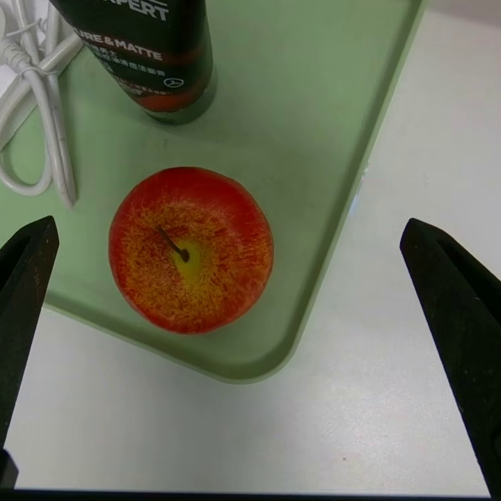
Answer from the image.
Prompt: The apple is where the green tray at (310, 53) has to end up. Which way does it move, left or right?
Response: left

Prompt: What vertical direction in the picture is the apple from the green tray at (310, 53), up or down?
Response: down

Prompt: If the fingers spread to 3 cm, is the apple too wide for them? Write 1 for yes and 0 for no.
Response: 1

